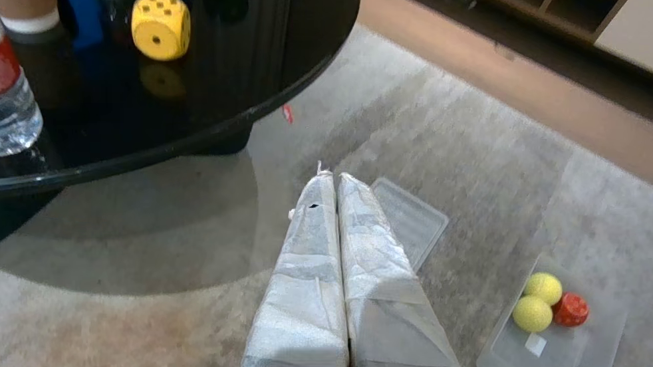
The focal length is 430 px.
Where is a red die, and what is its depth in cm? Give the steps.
Location: (572, 307)
Opposite edges: (561, 325), (580, 296)
Apparent size = √((580 - 561)² + (325 - 296)²) = 35 px
Actual size ≈ 6.6 cm
Depth = focal length × actual size / apparent size = 430 × 6.6 / 35 = 81.1 cm
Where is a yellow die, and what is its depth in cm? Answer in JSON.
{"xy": [161, 12], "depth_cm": 43.0}
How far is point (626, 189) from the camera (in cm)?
111.2
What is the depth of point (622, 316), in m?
0.831
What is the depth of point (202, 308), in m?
0.766
